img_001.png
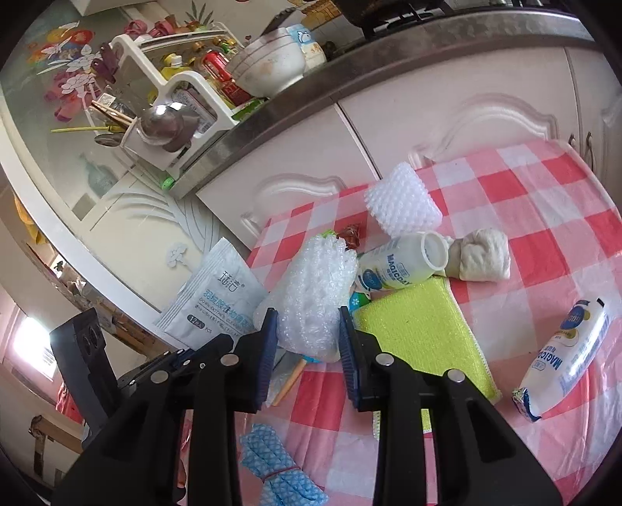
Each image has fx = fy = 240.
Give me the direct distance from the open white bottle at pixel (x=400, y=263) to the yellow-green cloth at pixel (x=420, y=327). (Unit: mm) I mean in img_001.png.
51
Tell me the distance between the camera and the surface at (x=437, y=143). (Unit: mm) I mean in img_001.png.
288
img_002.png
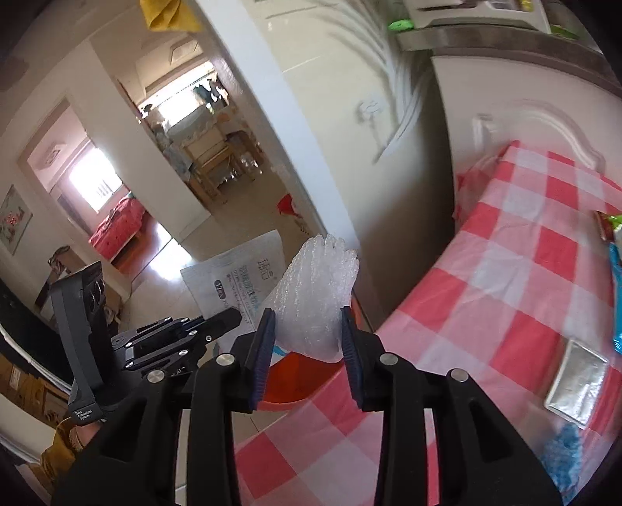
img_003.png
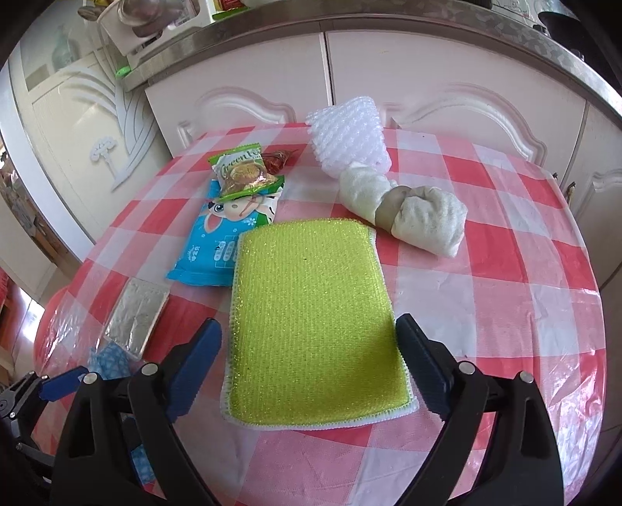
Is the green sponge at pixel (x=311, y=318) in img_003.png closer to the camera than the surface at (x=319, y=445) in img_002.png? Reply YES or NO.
YES.
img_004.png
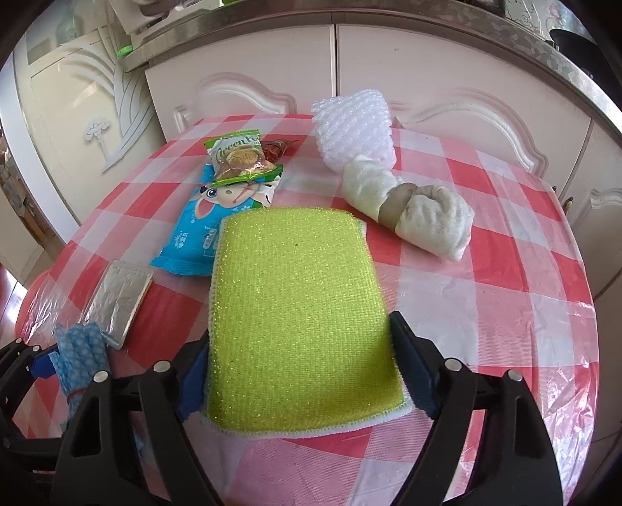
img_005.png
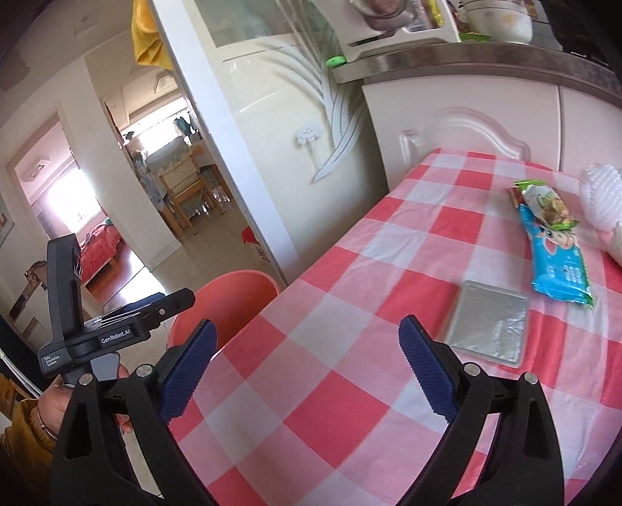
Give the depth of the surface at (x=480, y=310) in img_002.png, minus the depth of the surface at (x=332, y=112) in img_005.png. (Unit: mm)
-315
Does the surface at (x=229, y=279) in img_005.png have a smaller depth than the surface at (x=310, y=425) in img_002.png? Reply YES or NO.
NO.
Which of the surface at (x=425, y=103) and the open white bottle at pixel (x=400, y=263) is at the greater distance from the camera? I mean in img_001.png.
surface at (x=425, y=103)
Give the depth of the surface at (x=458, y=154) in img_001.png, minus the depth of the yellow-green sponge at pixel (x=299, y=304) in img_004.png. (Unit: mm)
186
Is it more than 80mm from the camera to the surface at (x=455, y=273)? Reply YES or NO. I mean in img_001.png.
YES.
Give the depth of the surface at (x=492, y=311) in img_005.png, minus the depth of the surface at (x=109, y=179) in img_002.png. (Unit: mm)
-2993
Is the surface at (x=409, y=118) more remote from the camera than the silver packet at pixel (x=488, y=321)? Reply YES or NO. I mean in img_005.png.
YES.
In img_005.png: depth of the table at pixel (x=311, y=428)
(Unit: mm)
132
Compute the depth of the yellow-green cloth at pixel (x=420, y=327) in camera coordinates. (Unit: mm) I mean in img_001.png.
158
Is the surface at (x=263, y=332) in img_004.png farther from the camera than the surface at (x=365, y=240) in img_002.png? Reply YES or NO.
NO.
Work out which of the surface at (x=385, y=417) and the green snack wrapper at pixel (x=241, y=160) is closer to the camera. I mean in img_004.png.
surface at (x=385, y=417)
